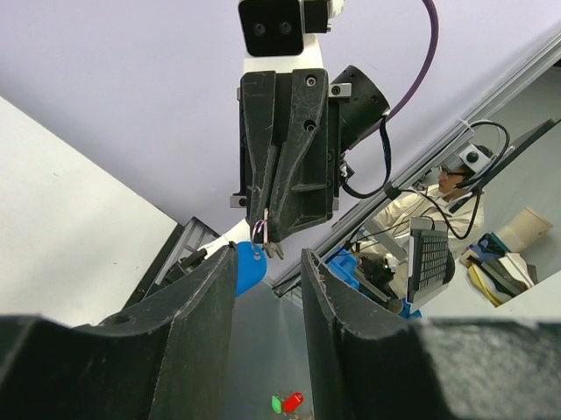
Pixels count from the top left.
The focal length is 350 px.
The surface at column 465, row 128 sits 69.6 cm from the camera.
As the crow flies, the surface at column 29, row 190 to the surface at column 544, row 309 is 258.7 cm.
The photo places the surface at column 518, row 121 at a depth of 342.5 cm.
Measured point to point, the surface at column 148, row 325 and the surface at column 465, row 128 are 77.3 cm apart.
